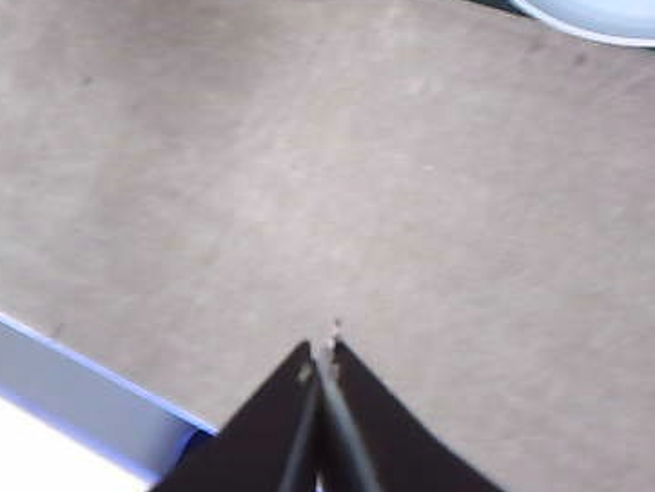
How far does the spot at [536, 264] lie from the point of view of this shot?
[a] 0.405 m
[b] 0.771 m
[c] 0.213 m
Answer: a
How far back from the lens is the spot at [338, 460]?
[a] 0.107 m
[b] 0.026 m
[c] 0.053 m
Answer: a
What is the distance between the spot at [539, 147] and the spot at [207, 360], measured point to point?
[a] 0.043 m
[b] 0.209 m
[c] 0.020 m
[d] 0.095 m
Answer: b
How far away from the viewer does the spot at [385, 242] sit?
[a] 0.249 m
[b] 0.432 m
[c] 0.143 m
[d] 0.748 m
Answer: b
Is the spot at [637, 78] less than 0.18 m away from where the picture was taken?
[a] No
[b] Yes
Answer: a
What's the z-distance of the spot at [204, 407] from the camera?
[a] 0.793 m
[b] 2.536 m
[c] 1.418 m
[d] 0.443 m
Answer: d
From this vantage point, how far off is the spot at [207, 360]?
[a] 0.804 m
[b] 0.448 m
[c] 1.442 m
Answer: b
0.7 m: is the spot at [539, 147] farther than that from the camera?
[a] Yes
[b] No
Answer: b
